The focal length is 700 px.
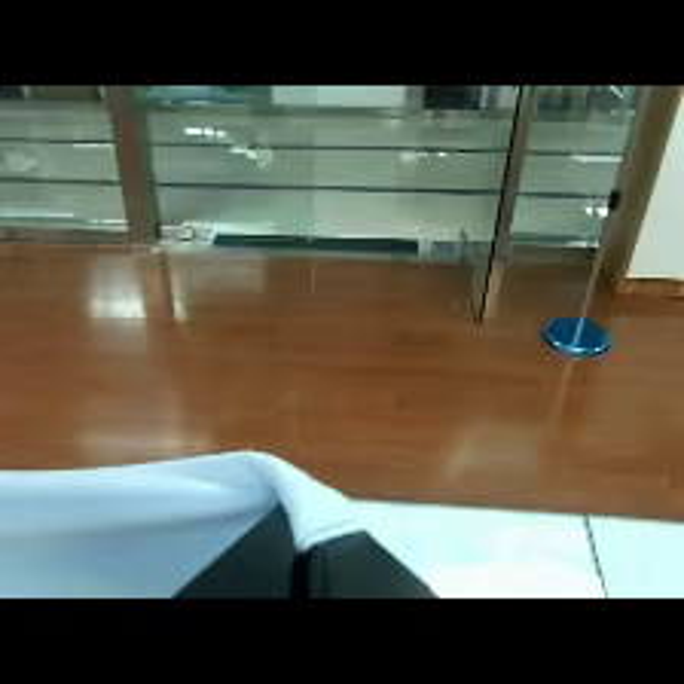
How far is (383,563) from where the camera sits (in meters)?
0.147

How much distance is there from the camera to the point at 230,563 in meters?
0.146
